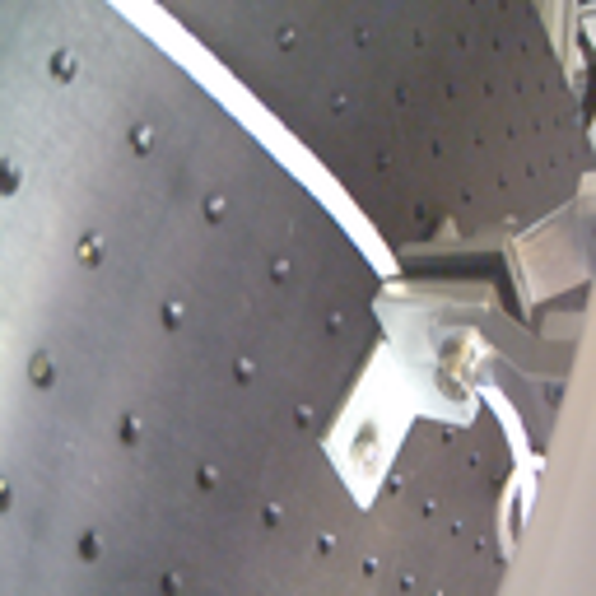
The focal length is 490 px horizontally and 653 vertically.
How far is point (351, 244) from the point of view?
16.2 centimetres

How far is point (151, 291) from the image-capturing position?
12.0 centimetres

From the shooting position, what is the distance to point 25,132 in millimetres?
101

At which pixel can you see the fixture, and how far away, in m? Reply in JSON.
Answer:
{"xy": [402, 384], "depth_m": 0.171}

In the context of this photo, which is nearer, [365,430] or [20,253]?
[20,253]

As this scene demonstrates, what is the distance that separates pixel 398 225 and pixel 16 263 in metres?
0.128

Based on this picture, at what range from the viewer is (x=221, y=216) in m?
0.133

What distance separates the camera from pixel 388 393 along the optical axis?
167 mm

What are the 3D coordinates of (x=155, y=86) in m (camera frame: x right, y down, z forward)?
(-0.036, -0.042, 0.121)

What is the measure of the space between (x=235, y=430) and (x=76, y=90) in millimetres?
80

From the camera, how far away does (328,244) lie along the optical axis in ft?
0.511

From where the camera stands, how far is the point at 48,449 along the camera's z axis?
10.4cm

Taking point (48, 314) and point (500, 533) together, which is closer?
point (48, 314)

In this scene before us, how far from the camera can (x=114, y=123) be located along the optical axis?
114mm

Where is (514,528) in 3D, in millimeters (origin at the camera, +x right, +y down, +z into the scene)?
(119, 94, 235)

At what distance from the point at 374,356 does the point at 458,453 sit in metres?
0.068

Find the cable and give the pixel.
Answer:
[267, 132]

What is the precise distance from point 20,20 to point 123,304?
59 millimetres

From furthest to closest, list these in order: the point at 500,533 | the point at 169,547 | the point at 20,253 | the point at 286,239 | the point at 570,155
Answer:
the point at 570,155 → the point at 500,533 → the point at 286,239 → the point at 169,547 → the point at 20,253
